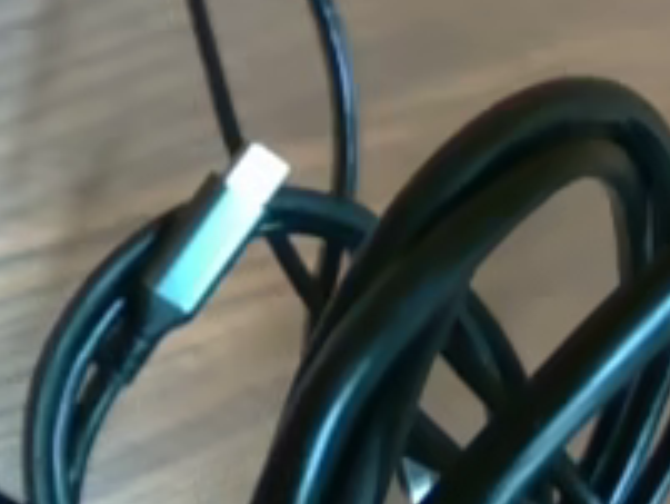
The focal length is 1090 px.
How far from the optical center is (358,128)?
34.4cm

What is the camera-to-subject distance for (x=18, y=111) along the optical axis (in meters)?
0.282

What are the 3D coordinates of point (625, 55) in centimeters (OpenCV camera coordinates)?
(10.7, -7.3, 41.0)

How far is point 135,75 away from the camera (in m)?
0.300

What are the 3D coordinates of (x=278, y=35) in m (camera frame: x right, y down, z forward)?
(-0.017, -0.064, 0.324)

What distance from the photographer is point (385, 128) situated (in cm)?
35.1

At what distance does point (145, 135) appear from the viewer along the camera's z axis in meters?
0.303

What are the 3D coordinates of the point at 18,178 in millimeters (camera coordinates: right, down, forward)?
(-84, -19, 285)

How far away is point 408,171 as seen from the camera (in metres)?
0.359

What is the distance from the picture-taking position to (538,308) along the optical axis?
0.405 metres

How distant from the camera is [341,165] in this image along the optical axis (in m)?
0.340

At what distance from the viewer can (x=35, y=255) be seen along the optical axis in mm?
290
